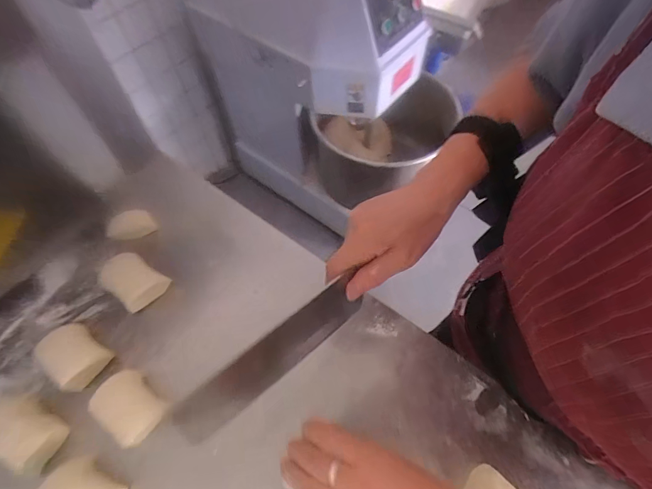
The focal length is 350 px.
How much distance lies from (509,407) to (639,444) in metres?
0.209

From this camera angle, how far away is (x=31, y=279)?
461mm

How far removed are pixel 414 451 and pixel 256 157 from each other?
46.85 inches

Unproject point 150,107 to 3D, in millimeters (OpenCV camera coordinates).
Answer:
(-588, -458, 1187)

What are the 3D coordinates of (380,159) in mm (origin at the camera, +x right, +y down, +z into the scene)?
(208, -326, 1359)

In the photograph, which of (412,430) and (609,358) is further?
(412,430)

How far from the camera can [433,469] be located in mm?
357

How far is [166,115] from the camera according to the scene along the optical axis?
1.251m

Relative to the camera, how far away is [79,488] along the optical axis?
1.049ft

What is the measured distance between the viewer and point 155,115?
1220mm

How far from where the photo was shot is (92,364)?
38.3cm

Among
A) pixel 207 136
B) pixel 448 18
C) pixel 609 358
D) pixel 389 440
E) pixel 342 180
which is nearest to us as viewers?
pixel 609 358

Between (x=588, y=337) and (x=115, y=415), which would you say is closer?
(x=588, y=337)

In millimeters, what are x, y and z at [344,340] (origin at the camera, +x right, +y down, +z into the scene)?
(22, 113, 418)

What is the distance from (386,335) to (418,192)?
18.4 centimetres

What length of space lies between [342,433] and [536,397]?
0.208m

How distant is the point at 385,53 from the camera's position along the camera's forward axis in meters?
0.820

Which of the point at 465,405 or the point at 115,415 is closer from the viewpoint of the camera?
the point at 115,415

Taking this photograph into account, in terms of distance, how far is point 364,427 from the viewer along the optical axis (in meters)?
0.385

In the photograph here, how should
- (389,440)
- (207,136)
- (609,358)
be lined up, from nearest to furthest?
1. (609,358)
2. (389,440)
3. (207,136)

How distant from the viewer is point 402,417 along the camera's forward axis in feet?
1.265

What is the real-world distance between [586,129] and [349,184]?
111.9cm

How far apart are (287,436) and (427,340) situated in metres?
0.190
